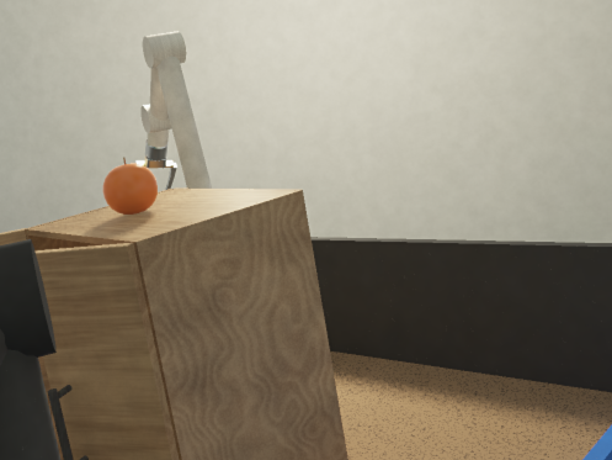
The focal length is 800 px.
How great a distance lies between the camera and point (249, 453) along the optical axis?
1.002m

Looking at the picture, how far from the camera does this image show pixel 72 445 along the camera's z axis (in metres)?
0.973

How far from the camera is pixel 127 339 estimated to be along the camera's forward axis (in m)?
0.903

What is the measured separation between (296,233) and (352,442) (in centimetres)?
41.2

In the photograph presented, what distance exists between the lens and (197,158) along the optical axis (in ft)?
5.261

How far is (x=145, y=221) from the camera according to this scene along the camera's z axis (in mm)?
1008

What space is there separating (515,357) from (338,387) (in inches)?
12.62

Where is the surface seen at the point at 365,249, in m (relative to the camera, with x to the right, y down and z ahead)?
(0.113, 0.038, 1.542)

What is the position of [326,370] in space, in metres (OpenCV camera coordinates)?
(0.028, 0.190, 1.086)

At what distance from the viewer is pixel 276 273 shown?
40.09 inches

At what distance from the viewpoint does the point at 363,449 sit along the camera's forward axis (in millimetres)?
1241

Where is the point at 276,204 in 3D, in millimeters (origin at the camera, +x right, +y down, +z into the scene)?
(-38, -33, 1013)

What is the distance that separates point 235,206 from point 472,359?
25.53 inches

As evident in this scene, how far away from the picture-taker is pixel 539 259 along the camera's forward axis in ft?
4.327

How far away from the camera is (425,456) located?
1192mm
